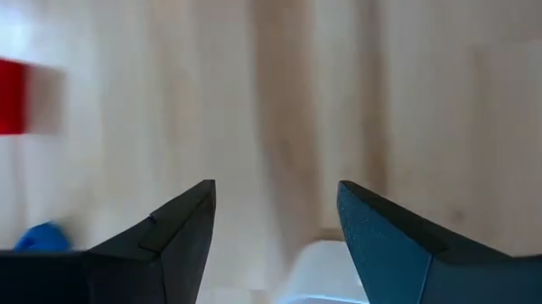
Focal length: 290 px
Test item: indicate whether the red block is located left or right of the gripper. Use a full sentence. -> Relative to the end effector, the red block falls on the left.
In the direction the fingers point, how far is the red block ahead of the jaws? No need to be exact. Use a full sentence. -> Moving straight along its axis, the tool tip reaches the level of the red block after 5 inches.
